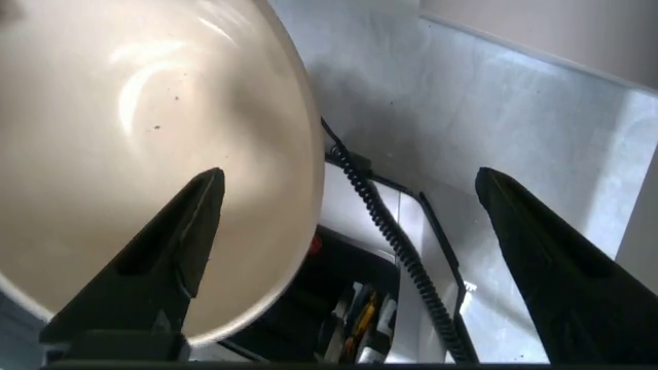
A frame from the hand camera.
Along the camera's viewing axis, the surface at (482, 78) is 0.634 meters out.
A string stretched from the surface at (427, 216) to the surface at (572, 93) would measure 0.400 meters.
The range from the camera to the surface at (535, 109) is 0.621 meters.
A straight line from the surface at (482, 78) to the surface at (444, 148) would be 0.147 meters long.
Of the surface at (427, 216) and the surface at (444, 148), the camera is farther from the surface at (444, 148).
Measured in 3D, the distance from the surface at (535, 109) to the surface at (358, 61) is 0.347 meters.
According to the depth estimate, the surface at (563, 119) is 0.612 meters from the camera.
